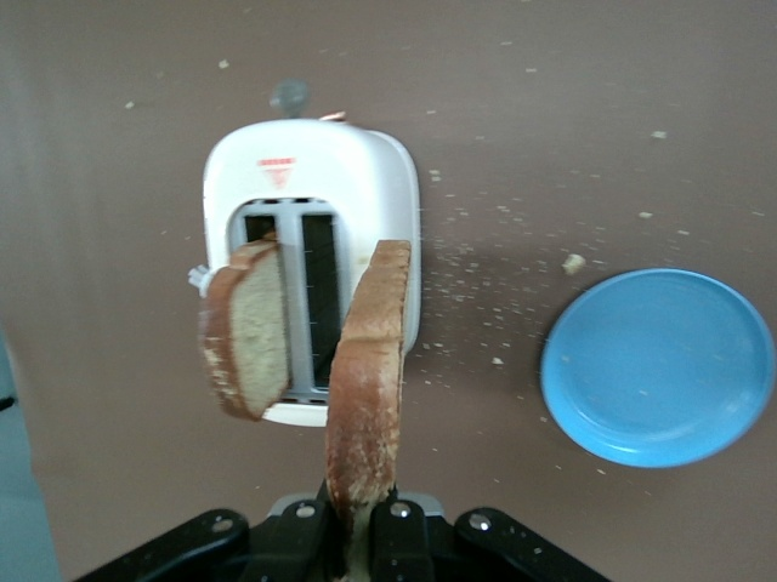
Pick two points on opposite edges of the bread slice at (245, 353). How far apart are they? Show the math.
Real size ≈ 10.7 cm
Endpoints: (237, 248), (250, 419)
Apparent size = √((250 − 237)² + (419 − 248)²) = 171 px
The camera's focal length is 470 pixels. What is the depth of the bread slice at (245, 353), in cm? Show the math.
Depth = focal length × real size ÷ apparent size = 470 × 10.7 ÷ 171 = 29.4 cm
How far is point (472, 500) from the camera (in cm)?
52.8
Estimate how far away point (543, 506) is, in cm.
51.4
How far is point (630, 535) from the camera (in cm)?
50.3
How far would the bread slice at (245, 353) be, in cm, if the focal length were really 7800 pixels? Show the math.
Depth = focal length × real size ÷ apparent size = 7800 × 10.7 ÷ 171 = 488.1 cm
